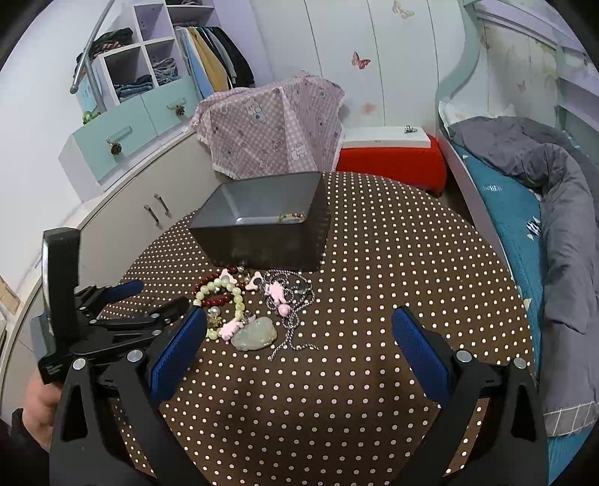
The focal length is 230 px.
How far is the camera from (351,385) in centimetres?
15.0

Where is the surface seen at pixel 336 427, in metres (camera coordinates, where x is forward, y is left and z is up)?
(0.128, -0.028, -0.133)

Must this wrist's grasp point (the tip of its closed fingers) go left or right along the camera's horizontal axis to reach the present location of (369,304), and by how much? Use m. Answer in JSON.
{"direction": "right", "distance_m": 0.063}

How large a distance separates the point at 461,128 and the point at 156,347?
56.35 inches

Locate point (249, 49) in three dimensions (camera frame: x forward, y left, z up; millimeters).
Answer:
(1122, 327, 1307)

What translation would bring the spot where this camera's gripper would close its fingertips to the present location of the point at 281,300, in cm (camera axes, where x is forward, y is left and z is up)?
(8.4, 1.7, -1.7)

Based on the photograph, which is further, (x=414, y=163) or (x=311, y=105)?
(x=414, y=163)

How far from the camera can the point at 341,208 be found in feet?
1.01

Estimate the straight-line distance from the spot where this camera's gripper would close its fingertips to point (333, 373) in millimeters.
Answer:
78

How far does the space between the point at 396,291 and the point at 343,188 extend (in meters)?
0.19

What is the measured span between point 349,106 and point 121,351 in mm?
1685

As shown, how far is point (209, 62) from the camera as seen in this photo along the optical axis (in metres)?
0.92

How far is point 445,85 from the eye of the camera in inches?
39.16

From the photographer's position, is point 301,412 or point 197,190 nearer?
point 301,412

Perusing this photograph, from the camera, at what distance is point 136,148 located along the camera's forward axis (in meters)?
0.75

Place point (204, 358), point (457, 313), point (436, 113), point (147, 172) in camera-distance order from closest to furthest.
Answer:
point (457, 313) < point (204, 358) < point (147, 172) < point (436, 113)

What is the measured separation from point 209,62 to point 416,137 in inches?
50.32

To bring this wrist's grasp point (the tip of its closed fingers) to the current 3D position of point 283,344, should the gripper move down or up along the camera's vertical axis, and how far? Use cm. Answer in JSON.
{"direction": "down", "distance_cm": 5.2}

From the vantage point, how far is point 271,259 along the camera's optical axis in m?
0.24

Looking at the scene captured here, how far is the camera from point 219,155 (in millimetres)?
1060

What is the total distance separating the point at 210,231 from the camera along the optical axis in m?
0.23

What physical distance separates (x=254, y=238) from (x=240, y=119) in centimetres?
92.3

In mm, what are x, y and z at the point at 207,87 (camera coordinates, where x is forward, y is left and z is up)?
(973, 492, 850)

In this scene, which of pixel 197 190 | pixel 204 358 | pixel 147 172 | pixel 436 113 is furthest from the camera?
pixel 436 113

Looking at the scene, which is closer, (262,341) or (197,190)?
(262,341)

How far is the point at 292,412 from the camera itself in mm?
144

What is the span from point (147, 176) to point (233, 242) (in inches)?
30.42
